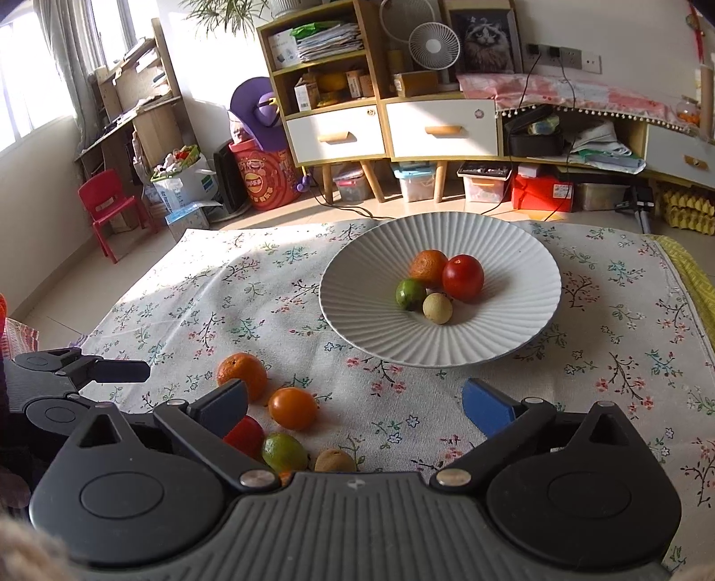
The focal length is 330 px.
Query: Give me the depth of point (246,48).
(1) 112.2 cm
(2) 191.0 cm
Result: 1
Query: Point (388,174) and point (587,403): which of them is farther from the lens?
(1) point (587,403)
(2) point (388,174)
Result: 2
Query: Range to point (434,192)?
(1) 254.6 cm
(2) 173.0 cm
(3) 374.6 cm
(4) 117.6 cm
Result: 4
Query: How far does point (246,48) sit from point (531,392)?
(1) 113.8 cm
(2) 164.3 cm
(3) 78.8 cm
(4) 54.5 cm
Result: 2
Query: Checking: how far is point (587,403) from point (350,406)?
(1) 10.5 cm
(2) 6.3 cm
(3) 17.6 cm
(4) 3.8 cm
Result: 3
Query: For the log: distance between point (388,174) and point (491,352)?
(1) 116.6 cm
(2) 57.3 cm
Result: 1
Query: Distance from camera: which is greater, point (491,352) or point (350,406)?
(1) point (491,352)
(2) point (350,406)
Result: 2
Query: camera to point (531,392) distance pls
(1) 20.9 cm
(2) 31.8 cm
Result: 1
